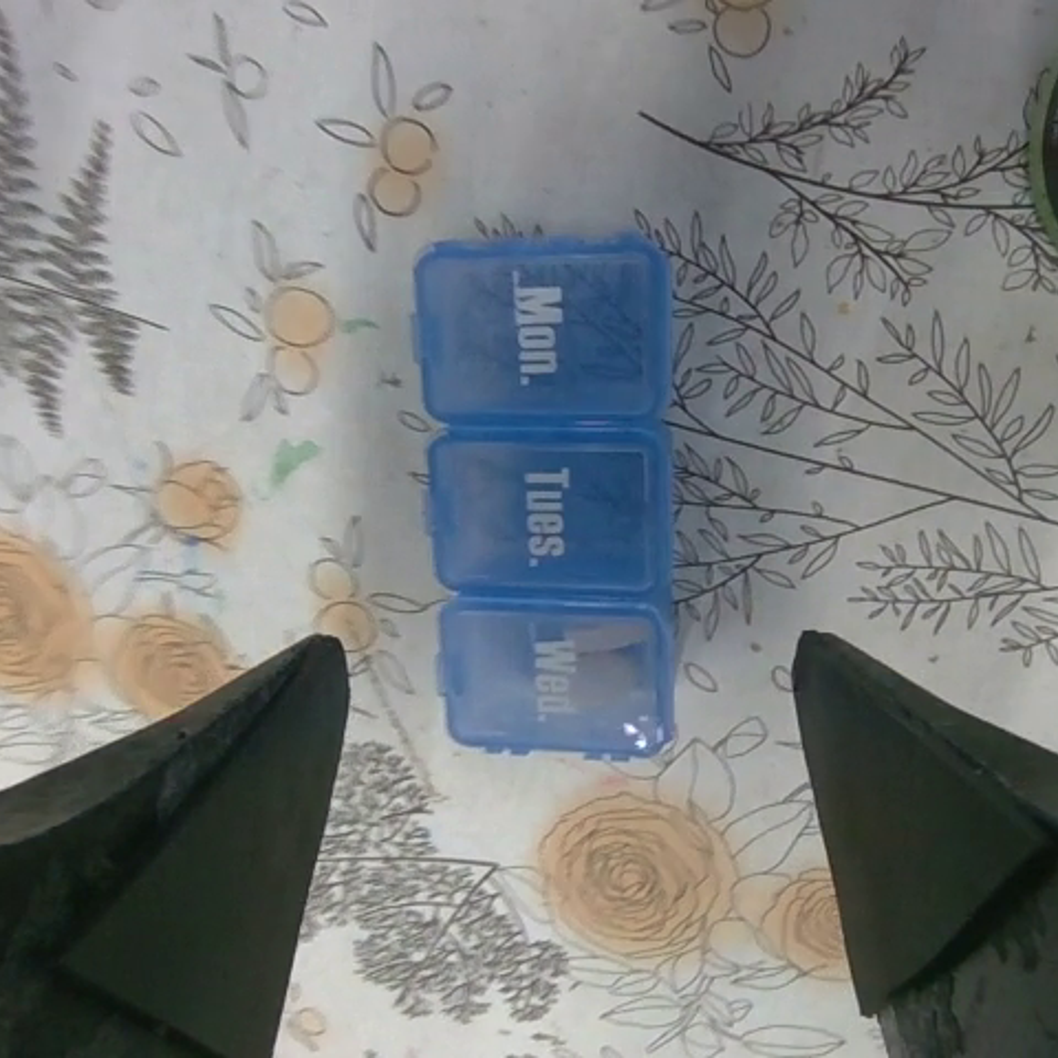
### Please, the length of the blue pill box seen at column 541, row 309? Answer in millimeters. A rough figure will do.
40 mm

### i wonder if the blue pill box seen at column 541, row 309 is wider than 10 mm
Yes

